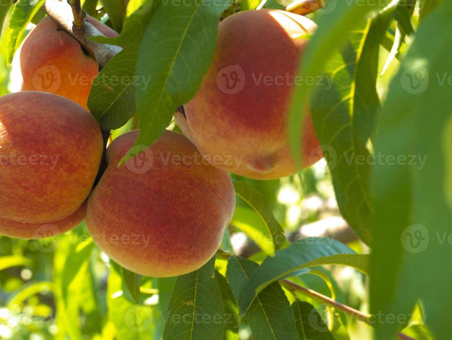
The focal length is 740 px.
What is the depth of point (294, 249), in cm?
45.8
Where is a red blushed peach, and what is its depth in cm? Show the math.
Location: (253, 95)
Endpoints: (240, 173), (265, 9)
Size in pixels = sqrt((265 - 240)^2 + (173 - 9)^2) = 166 px
True size: about 7.2 cm
Depth = focal length * true size / size in pixels = 740 * 7.2 / 166 = 32.1 cm
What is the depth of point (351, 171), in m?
0.305
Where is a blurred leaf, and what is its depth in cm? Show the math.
Location: (351, 120)
Endpoints: (354, 231), (369, 20)
Size in pixels = sqrt((369 - 354)^2 + (231 - 20)^2) = 212 px
True size: about 8.8 cm
Depth = focal length * true size / size in pixels = 740 * 8.8 / 212 = 30.7 cm
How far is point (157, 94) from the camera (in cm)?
31.4
